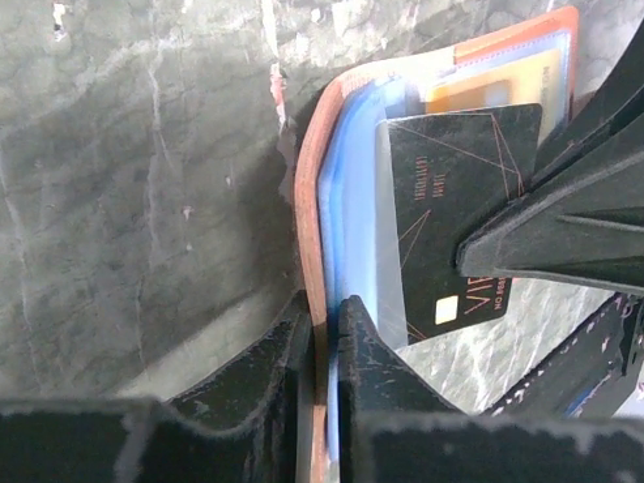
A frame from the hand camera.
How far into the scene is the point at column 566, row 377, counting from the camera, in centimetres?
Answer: approx. 35.1 cm
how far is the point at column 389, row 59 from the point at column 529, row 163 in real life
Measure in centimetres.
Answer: approx. 5.6 cm
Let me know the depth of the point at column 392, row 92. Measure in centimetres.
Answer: approx. 16.1 cm
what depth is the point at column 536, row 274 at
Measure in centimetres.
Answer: approx. 19.0 cm
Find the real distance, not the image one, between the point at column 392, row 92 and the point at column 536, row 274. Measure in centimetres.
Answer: approx. 8.2 cm
